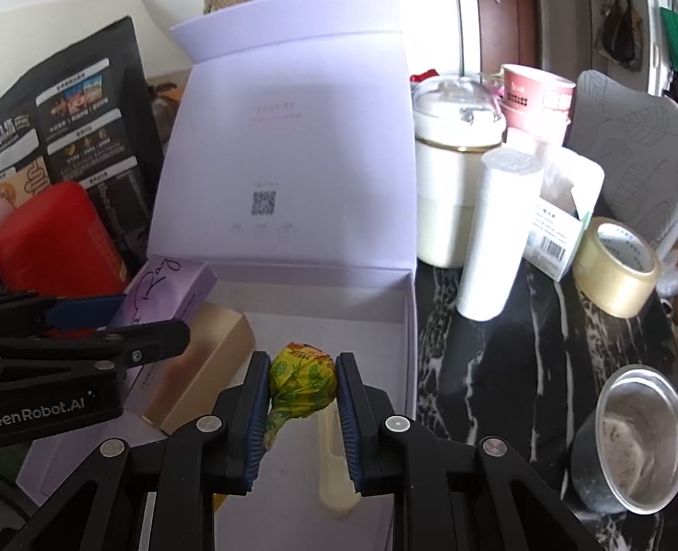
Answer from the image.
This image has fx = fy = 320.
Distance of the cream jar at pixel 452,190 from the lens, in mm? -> ~233 mm
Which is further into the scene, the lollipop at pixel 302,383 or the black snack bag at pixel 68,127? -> the black snack bag
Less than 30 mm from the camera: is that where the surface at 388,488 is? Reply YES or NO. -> NO
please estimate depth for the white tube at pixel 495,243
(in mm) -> ~205 mm
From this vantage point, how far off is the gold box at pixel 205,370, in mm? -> ~190 mm
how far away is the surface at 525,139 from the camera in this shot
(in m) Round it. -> ~0.27 m
